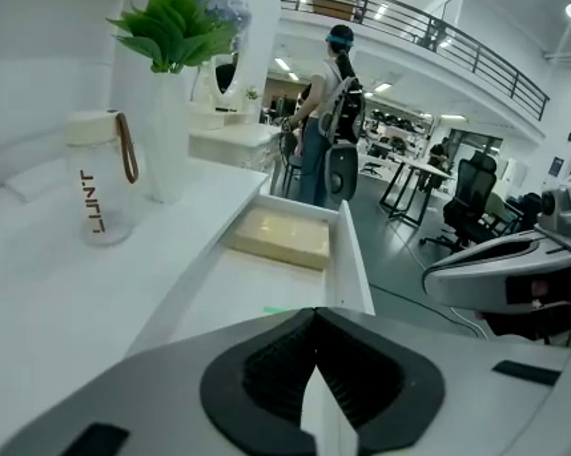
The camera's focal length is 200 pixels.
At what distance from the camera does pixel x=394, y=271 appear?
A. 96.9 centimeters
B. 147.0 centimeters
B
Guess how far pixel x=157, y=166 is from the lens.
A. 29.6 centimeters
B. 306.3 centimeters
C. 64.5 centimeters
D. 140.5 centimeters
A
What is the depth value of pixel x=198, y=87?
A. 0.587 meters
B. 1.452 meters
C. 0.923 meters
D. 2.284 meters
C
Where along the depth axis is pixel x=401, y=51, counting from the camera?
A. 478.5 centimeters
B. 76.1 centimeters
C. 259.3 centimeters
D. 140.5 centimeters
C
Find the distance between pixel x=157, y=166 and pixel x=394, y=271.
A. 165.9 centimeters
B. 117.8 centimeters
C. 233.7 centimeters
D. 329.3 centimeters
A
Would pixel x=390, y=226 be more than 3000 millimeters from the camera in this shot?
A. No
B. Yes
A
